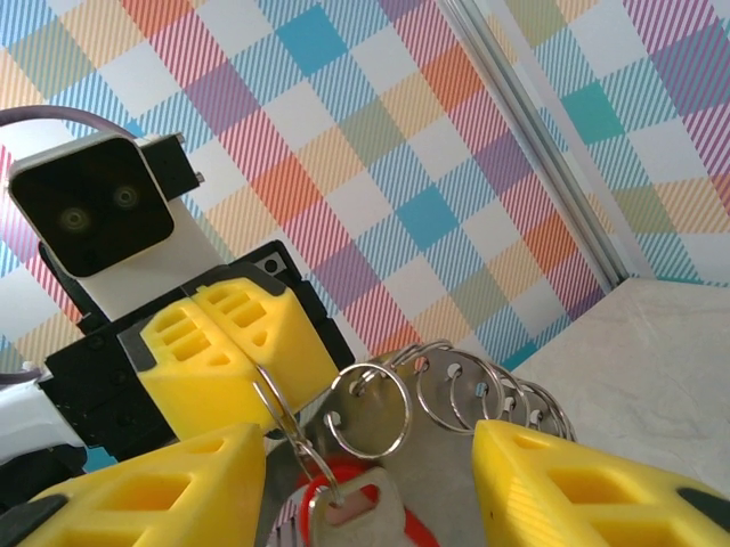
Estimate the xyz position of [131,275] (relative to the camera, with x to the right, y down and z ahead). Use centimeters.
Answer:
(-9.0, 0.0, 17.7)

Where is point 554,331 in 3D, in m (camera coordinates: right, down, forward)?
(0.374, 0.107, 0.855)

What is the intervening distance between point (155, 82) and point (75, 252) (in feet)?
2.108

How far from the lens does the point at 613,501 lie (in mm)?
67

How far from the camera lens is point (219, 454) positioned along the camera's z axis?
0.076 meters

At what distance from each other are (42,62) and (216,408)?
2.548 feet

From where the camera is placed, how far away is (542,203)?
2.714ft

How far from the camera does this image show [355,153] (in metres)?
0.755

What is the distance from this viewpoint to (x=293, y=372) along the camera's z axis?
11.9cm

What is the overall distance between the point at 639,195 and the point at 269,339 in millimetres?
753

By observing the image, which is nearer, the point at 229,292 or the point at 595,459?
the point at 595,459

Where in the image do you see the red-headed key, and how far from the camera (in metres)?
(356, 516), 0.105 metres

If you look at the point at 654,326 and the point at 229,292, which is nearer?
the point at 229,292

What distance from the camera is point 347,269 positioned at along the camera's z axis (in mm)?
763

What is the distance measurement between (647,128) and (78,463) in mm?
798

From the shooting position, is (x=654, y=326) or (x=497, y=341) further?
(x=497, y=341)

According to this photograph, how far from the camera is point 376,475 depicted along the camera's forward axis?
0.108 metres

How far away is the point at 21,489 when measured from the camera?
40.8cm
